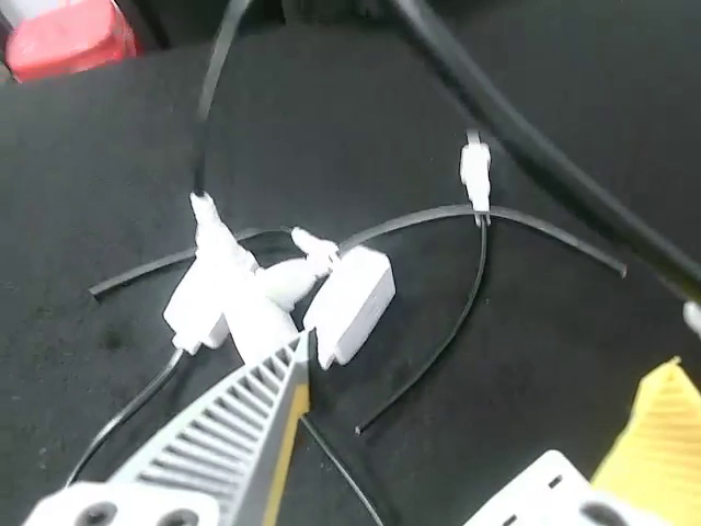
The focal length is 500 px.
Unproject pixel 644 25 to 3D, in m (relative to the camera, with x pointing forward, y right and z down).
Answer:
(0.365, 0.224, -0.169)

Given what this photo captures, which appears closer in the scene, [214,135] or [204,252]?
[204,252]

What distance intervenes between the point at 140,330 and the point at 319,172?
144 mm

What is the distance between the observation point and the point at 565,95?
0.333 m

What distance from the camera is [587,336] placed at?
0.233 metres

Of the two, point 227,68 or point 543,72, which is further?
point 227,68

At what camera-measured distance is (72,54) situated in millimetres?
730

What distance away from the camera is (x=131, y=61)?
438mm

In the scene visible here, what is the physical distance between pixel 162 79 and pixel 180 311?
25.0 centimetres

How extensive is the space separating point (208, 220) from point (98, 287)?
0.100 meters

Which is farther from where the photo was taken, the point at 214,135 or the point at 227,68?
the point at 227,68

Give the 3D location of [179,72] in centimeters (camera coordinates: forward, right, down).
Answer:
(41.6, -13.3, -15.3)

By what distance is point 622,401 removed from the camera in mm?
213

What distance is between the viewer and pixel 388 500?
203mm

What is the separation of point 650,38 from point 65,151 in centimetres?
43.5

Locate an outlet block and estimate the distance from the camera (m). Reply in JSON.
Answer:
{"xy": [351, 299], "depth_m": 0.229}

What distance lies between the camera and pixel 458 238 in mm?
277

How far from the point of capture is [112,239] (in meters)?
0.314
